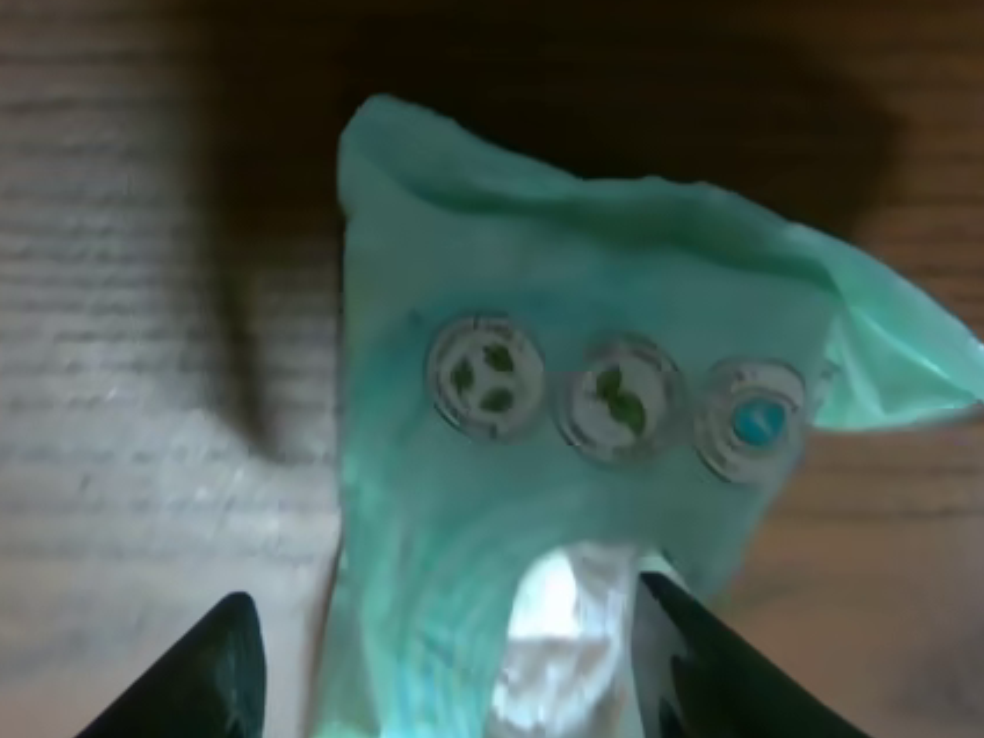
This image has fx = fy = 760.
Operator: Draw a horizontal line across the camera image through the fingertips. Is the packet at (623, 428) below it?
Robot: no
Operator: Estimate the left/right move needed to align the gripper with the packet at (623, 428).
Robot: right: 2.2 cm
